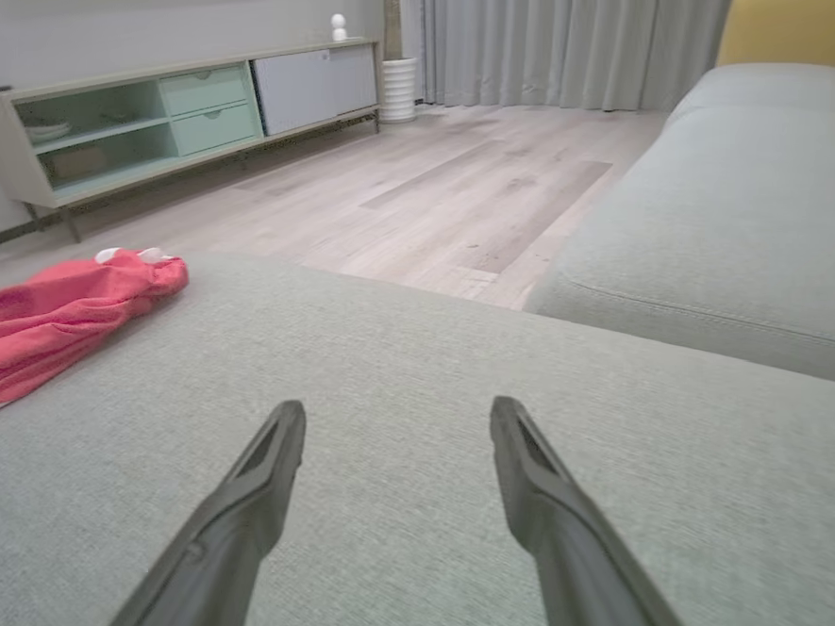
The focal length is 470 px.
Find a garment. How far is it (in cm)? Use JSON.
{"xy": [18, 335], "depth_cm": 33.5}
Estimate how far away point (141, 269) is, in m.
0.408
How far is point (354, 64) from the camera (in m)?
2.514
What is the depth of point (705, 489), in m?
0.220
